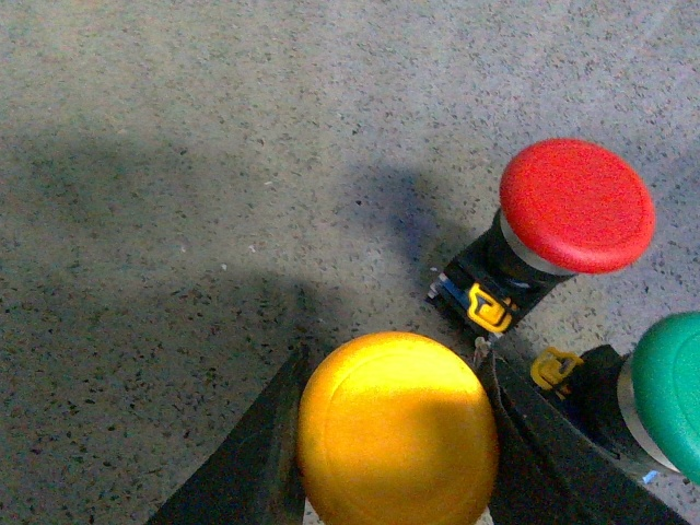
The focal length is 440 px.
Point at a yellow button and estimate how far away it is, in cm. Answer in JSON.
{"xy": [397, 445], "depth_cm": 7.8}
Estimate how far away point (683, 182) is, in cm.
20.4
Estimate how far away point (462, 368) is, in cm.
8.6
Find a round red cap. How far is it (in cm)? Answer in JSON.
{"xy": [576, 205], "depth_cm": 10.4}
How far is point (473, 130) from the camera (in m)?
0.212
